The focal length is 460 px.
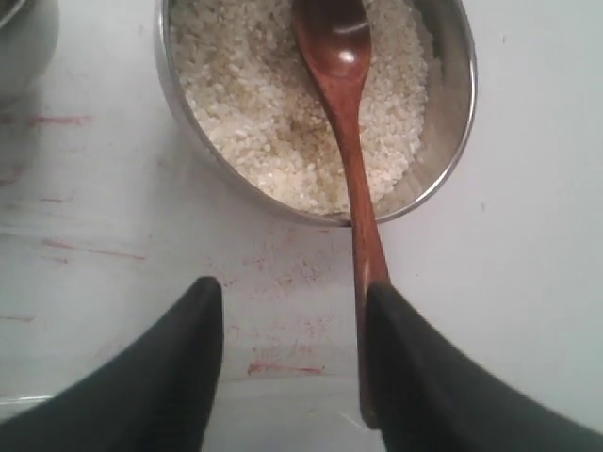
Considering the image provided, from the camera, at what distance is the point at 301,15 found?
0.648 feet

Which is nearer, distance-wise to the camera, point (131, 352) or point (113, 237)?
point (131, 352)

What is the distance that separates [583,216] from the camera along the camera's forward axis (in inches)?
13.71

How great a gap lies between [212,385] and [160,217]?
4.49 inches

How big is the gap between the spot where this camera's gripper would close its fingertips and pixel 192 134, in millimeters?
75

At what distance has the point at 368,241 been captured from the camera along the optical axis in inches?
5.84

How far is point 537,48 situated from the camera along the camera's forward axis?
0.346 meters

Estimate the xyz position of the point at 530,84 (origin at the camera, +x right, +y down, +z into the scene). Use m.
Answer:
(0.166, -0.087, 0.338)

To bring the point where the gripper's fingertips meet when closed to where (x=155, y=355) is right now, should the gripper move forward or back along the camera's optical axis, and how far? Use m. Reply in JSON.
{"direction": "back", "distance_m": 0.040}

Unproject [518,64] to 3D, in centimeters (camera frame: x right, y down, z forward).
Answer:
(15.6, -10.0, 33.4)

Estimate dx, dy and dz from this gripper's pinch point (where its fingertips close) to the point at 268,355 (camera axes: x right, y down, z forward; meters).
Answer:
(-0.015, 0.041, 0.104)

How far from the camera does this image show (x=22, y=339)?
0.180m

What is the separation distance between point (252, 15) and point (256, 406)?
0.570 ft

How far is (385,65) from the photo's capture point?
21.8 centimetres

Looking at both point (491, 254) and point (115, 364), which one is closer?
point (115, 364)

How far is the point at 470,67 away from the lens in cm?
21.6

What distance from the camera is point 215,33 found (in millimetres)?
180

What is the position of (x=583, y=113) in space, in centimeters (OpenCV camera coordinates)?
(21.9, -7.0, 36.3)

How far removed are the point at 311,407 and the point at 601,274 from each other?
9.99 inches

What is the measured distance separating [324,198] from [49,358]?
0.412 ft

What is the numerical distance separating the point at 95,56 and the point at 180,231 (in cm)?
8.5

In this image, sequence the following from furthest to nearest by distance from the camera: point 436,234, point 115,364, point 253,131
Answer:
point 436,234
point 253,131
point 115,364

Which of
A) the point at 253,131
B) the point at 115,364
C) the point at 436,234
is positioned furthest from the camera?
the point at 436,234

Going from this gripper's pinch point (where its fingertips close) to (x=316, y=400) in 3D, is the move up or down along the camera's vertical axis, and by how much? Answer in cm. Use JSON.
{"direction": "down", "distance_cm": 6.6}

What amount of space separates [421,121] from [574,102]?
8.21 inches

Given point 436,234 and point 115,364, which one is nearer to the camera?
point 115,364

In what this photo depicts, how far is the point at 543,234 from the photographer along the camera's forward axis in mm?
326
